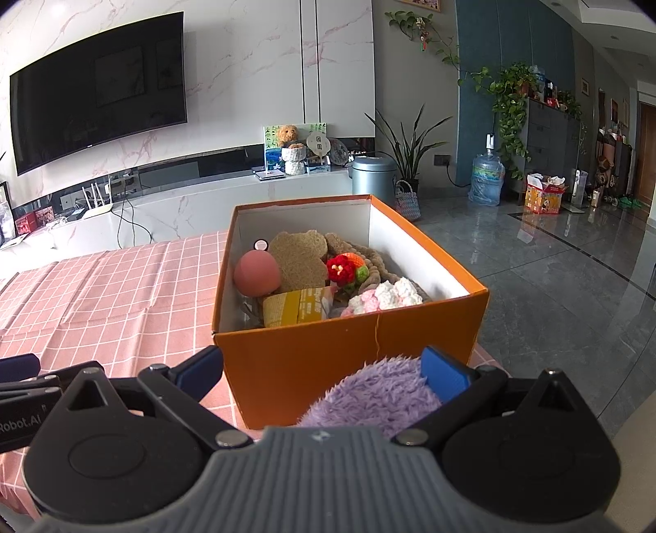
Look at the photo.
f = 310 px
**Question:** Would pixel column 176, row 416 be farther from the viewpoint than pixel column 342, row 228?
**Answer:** No.

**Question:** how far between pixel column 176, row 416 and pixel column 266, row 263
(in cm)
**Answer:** Estimated: 26.2 cm.

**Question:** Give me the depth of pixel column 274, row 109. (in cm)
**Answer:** About 162.0 cm from the camera.

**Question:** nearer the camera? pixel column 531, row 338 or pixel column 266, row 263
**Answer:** The nearer one is pixel column 266, row 263.

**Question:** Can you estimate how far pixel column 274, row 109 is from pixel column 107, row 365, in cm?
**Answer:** Best guess: 171.6 cm.

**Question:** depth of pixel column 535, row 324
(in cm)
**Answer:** 95.4 cm, roughly.

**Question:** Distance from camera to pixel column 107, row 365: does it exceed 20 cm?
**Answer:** Yes.

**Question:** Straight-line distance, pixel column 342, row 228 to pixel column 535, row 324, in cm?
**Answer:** About 93.8 cm, straight-line.

